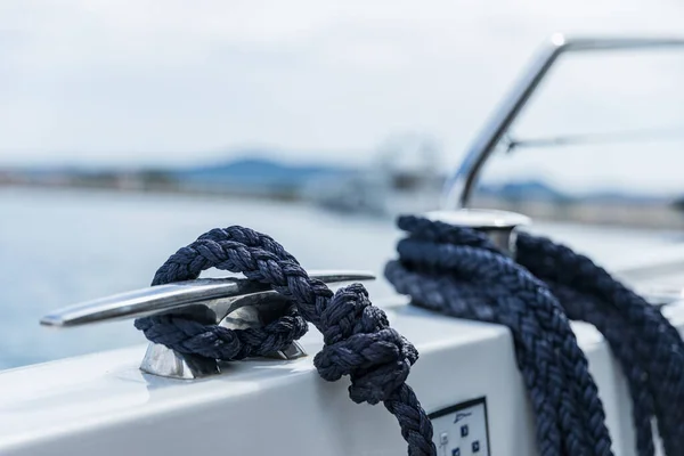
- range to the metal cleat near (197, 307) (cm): 100
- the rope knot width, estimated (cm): 7
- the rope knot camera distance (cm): 98
